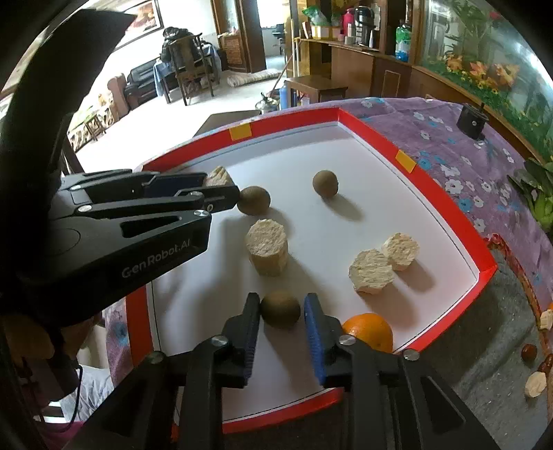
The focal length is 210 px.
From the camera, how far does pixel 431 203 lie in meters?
0.159

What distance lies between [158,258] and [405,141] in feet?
1.013

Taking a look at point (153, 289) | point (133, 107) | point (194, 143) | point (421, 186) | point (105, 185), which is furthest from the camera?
point (133, 107)

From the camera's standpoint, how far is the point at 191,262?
153mm

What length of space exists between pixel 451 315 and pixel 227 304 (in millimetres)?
149

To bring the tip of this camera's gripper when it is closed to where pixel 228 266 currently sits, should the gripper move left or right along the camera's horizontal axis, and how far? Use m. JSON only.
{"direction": "left", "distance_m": 0.037}

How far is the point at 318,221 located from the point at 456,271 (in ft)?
0.413

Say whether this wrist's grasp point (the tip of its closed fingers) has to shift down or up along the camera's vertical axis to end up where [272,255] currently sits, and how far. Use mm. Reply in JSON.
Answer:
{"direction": "up", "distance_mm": 31}

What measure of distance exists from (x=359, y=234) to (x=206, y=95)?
10.393 ft

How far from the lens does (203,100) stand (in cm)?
216.9

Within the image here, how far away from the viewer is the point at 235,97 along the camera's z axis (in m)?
2.074

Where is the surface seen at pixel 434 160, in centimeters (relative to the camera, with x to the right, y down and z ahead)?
(20.5, -11.3, 20.8)

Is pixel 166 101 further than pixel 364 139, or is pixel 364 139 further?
pixel 166 101

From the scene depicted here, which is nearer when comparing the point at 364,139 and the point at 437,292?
the point at 437,292

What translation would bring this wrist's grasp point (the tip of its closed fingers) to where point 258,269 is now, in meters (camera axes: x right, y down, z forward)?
(-0.014, -0.022, 0.008)

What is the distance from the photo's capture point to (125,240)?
5.5 centimetres

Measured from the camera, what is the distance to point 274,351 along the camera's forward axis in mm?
118

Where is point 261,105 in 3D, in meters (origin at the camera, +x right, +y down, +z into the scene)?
(-0.157, -1.253, 1.602)

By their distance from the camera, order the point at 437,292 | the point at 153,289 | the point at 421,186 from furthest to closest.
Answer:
the point at 421,186 → the point at 153,289 → the point at 437,292

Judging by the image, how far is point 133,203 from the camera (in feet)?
0.247

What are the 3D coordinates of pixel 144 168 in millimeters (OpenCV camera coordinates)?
(-157, -90, 201)

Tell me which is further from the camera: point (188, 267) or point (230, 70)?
point (230, 70)

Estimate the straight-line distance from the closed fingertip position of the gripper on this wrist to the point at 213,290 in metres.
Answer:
0.048

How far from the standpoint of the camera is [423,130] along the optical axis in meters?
0.248

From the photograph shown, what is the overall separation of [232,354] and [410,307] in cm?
11.8

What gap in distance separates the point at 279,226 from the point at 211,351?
0.083 m

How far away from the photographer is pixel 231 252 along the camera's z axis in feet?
0.508
